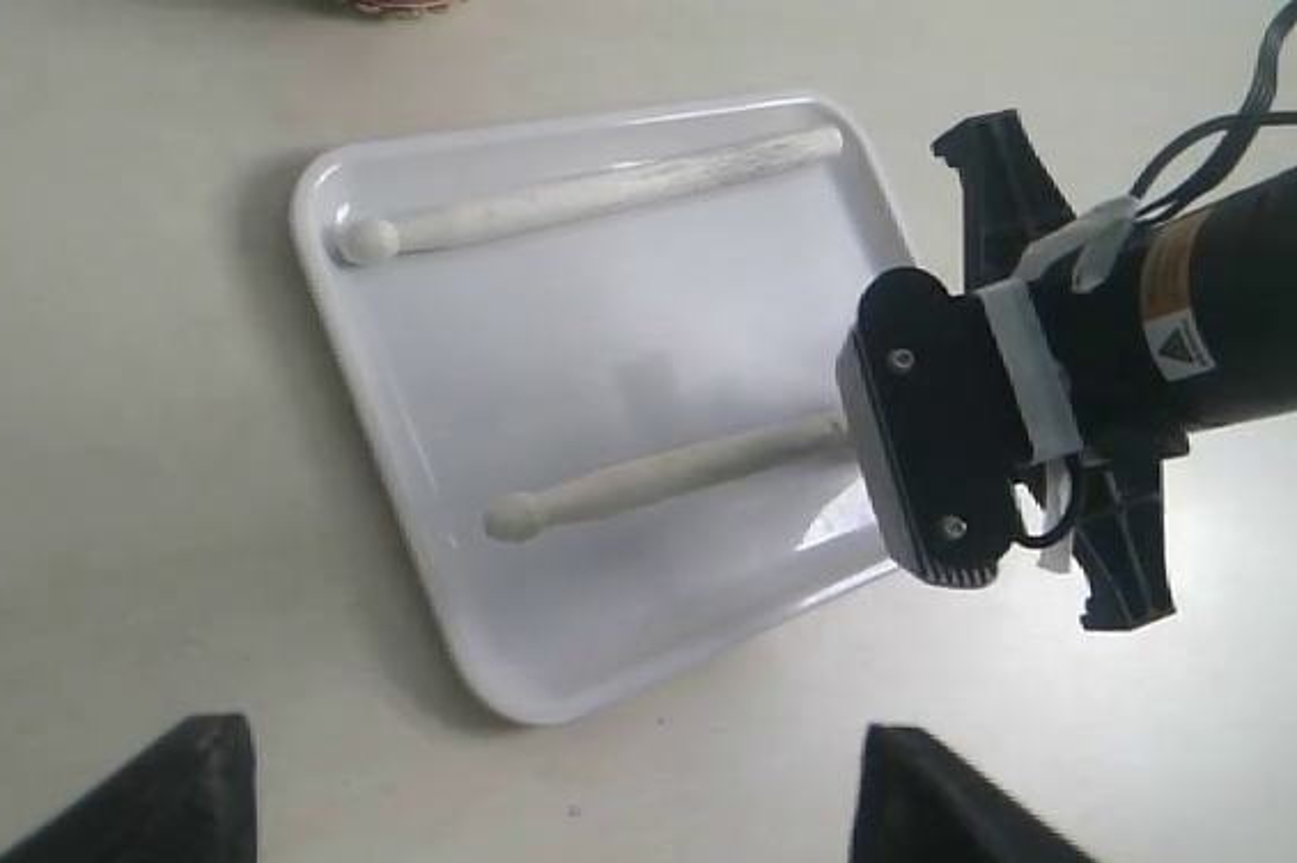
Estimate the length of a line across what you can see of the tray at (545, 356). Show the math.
Physical size ≈ 19.7 cm
Edge pixels: (555, 122), (747, 636)
Size in pixels = √((747 - 555)² + (636 - 122)²) = 549 px
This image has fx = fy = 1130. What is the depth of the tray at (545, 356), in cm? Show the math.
Depth = focal length · physical size / size in pixels = 1130 · 19.7 / 549 = 40.5 cm
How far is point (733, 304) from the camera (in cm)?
43.3
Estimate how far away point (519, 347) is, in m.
0.383
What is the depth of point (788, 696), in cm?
39.9
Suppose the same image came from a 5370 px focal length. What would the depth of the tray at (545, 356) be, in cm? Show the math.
Depth = focal length · physical size / size in pixels = 5370 · 19.7 / 549 = 192.7 cm
